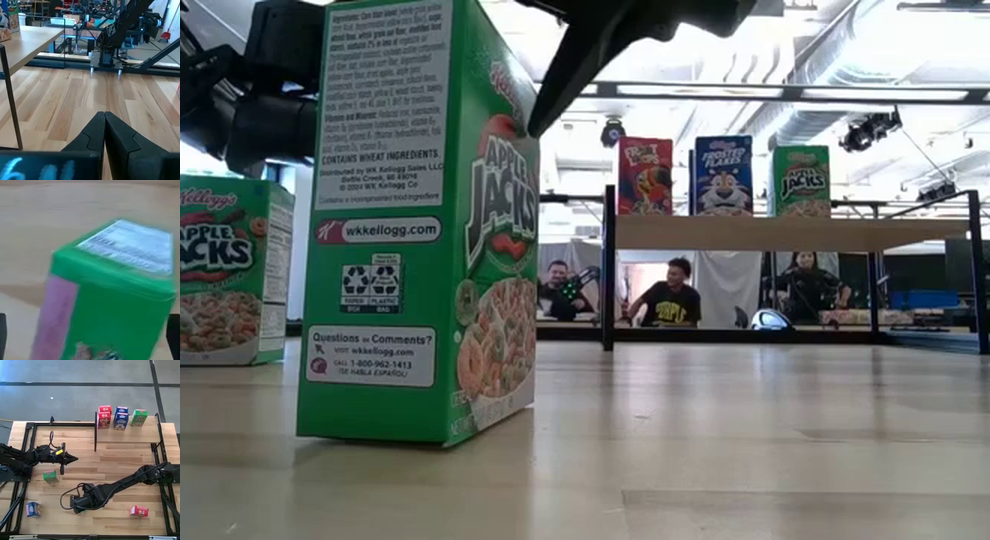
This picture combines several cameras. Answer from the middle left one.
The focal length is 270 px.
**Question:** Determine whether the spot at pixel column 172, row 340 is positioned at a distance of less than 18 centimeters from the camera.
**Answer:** Yes

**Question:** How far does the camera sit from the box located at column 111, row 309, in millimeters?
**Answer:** 95 millimeters

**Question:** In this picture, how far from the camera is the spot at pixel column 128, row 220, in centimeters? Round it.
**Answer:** 20 centimeters

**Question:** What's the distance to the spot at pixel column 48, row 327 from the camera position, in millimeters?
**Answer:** 103 millimeters

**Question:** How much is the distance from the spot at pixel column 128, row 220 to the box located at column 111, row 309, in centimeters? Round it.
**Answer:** 12 centimeters

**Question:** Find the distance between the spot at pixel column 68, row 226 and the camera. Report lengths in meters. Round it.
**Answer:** 0.22 meters

